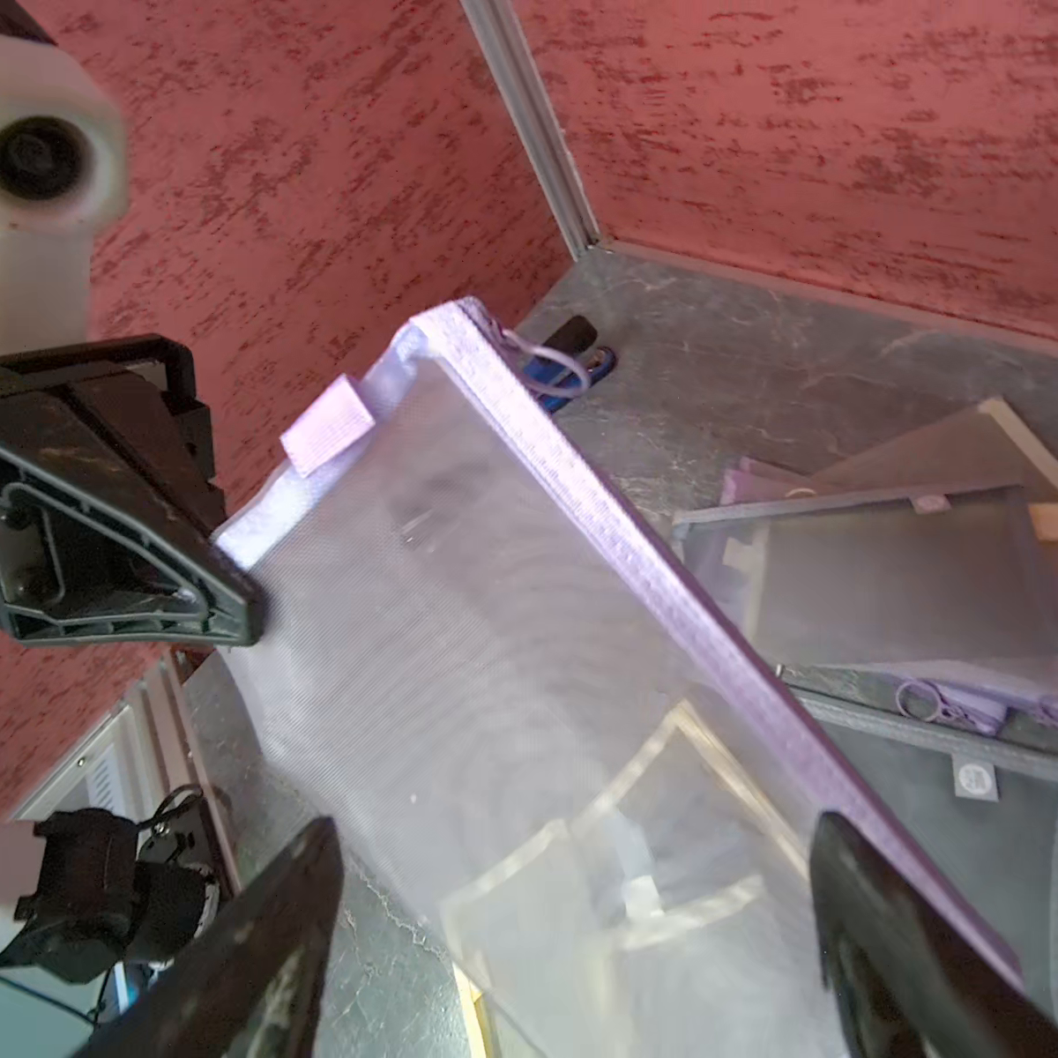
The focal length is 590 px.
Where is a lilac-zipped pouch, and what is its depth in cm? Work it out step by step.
Position in the image: (552, 747)
Endpoints: (402, 903), (737, 633)
Apparent size = √((737 − 402)² + (903 − 633)²) = 430 px
Real size ≈ 10.7 cm
Distance = focal length × real size ÷ apparent size = 590 × 10.7 ÷ 430 = 14.7 cm
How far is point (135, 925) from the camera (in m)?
0.438
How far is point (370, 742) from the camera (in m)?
0.148
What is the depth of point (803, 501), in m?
0.428
